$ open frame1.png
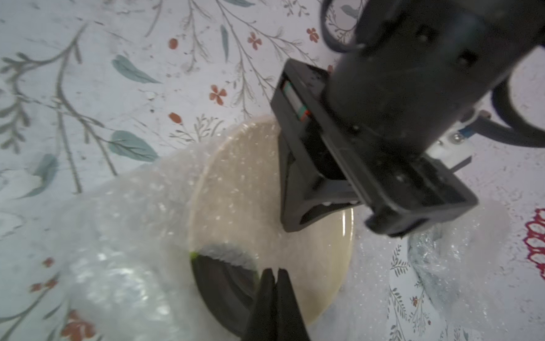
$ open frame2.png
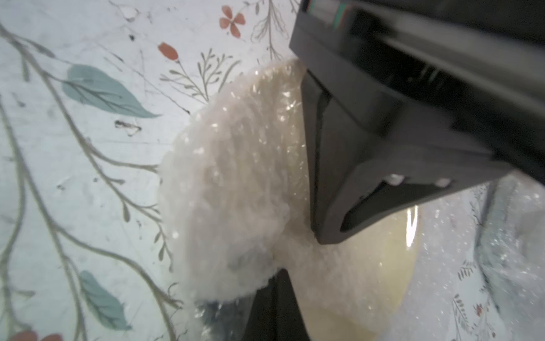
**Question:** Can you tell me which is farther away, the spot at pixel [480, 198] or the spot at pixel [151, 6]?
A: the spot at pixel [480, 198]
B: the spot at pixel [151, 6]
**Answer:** A: the spot at pixel [480, 198]

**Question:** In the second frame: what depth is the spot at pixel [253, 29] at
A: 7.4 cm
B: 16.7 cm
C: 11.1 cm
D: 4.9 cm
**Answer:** C: 11.1 cm

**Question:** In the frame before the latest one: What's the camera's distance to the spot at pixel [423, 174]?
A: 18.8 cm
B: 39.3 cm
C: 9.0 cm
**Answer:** C: 9.0 cm

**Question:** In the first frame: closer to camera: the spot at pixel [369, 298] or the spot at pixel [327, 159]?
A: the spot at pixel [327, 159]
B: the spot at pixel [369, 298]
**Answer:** A: the spot at pixel [327, 159]

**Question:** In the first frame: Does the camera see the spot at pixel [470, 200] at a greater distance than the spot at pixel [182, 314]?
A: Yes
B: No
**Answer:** B: No

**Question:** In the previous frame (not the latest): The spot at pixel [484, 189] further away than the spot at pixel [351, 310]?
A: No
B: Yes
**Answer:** B: Yes

